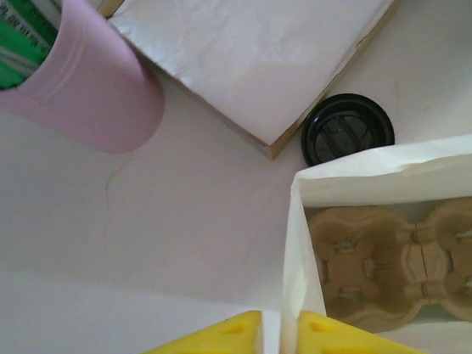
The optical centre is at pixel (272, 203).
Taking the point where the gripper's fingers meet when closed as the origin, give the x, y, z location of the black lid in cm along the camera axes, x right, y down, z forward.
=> (7.5, -11.5, 24.1)
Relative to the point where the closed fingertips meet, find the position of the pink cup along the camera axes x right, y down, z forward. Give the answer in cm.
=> (-13.5, -11.7, 15.0)
